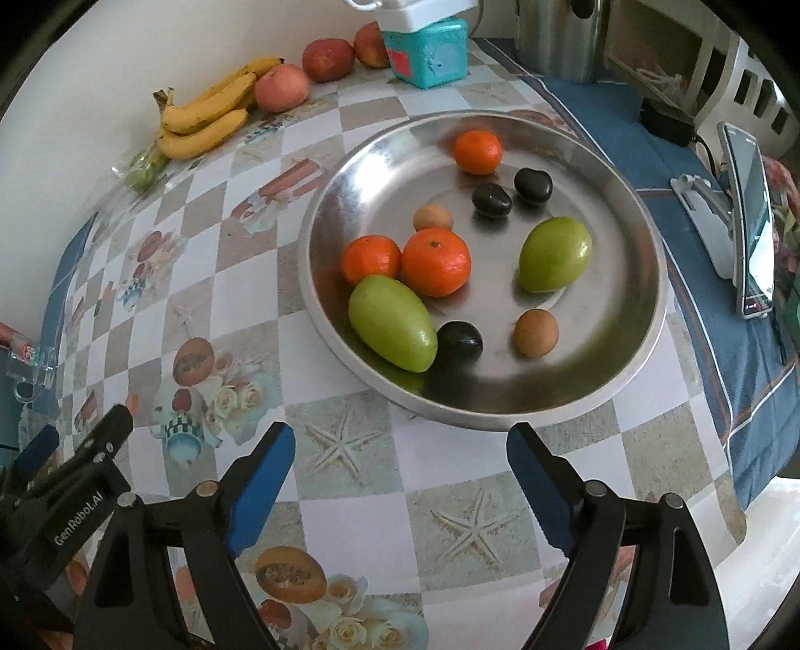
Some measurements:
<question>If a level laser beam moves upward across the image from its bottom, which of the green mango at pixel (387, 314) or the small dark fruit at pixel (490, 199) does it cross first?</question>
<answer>the green mango</answer>
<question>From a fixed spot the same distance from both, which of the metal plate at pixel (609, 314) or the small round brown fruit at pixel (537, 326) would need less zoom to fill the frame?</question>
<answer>the metal plate</answer>
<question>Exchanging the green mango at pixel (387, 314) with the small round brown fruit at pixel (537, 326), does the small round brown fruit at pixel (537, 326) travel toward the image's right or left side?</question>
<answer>left</answer>
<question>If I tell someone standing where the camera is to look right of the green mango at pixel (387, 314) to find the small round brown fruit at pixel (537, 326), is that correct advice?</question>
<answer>yes</answer>
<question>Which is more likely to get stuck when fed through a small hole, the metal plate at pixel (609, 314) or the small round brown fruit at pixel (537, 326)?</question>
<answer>the metal plate</answer>
